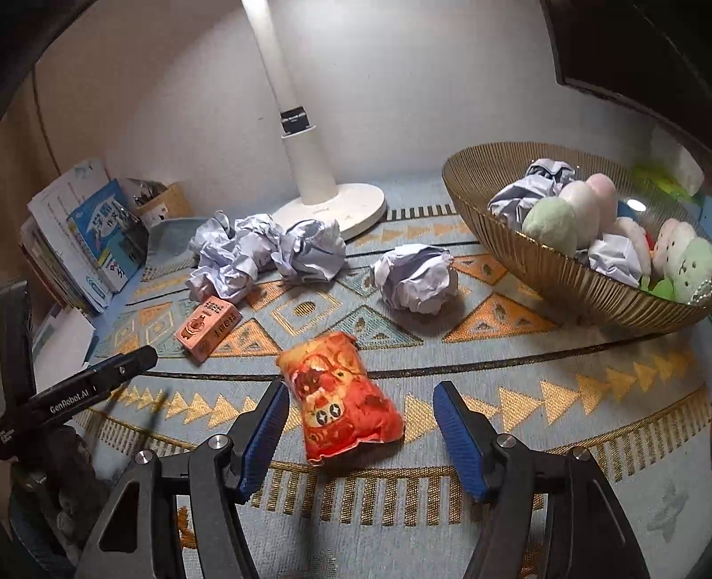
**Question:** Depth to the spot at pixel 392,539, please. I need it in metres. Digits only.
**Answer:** 0.097

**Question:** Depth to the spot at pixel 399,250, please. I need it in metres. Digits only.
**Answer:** 0.165

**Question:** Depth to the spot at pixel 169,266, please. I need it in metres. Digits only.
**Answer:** 0.395

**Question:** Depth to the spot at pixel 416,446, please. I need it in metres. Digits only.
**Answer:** 0.128

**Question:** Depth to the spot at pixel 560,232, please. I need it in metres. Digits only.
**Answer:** 0.118

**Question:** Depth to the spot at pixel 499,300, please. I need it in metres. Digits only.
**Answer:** 0.181

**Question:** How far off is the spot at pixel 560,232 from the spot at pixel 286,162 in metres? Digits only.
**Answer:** 0.388

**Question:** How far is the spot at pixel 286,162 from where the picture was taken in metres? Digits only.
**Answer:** 0.369

